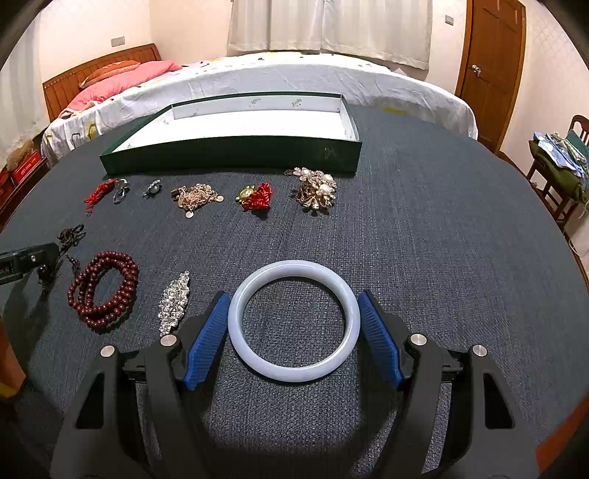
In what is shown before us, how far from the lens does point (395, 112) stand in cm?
48.3

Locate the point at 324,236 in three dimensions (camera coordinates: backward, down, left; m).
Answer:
(-0.157, -0.001, -0.020)

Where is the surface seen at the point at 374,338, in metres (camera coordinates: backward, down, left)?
(-0.088, 0.044, -0.035)

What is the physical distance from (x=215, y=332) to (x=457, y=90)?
2.38 metres

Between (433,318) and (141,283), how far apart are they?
0.626 feet

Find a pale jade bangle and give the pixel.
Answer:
(293, 372)

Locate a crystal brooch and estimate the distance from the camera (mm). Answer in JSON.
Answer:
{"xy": [174, 302], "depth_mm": 115}

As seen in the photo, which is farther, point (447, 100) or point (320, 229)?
point (447, 100)

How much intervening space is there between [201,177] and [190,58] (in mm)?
2222

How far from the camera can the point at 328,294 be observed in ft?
0.42

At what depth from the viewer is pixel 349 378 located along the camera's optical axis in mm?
94

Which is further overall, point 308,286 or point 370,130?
point 370,130

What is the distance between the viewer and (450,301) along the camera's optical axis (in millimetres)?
119

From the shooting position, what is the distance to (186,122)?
337 mm

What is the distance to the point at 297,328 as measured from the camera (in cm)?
11.3

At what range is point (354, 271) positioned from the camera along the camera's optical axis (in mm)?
138

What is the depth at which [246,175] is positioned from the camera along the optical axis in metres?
0.21

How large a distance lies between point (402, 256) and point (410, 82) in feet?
1.79

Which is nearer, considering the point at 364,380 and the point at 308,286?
the point at 364,380
